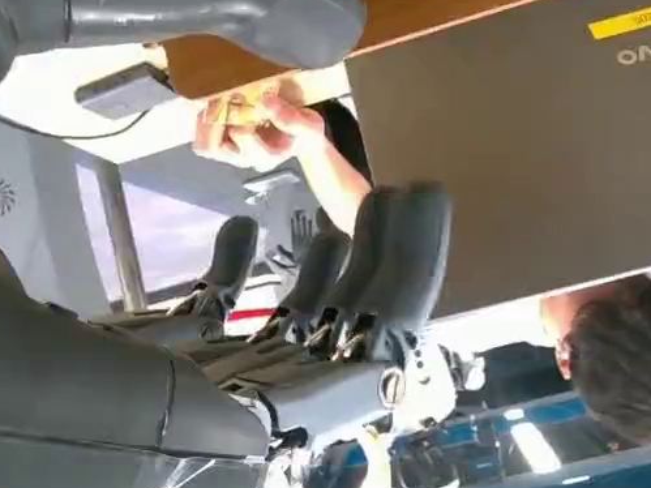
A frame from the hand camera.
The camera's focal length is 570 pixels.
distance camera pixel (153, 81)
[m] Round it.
0.46
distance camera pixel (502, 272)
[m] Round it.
0.28
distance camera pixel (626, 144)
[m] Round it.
0.29
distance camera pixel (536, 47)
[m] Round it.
0.32
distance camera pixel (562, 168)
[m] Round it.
0.29
